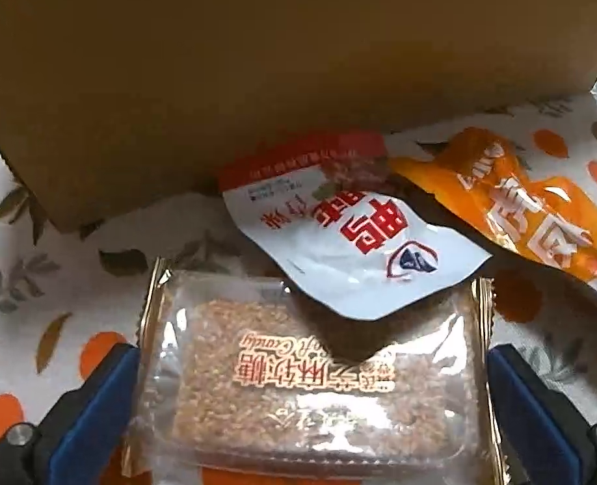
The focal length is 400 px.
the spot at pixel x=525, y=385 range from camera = 8.0 centimeters
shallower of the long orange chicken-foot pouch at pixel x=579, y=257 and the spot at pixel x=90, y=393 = The spot at pixel x=90, y=393
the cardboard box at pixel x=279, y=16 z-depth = 10.2 centimeters
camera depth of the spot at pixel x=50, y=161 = 11.2 centimeters
